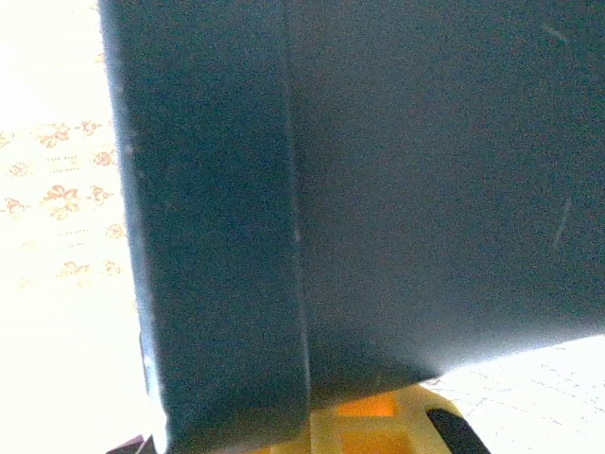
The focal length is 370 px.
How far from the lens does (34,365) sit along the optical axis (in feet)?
1.971

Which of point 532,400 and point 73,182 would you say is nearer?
point 532,400

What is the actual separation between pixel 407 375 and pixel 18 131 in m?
0.835

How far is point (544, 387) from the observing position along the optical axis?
9.4 centimetres

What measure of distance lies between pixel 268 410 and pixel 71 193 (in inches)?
29.56

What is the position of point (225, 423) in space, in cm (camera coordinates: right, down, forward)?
(-1.1, 2.8, 5.2)

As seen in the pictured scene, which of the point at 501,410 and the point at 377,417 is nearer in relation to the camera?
the point at 377,417

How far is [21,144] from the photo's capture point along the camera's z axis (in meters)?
0.664

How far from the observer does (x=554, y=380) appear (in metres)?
0.091

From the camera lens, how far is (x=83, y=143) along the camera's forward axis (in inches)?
27.21

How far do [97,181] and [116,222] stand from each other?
87 mm

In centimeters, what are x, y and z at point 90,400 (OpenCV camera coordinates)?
(-35.9, 29.0, 61.0)

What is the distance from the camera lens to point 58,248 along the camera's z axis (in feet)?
2.117

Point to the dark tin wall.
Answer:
(378, 189)

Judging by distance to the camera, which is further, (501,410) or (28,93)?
(28,93)

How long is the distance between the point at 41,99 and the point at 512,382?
32.19 inches

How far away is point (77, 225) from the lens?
661 millimetres

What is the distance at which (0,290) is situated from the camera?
61.1 centimetres
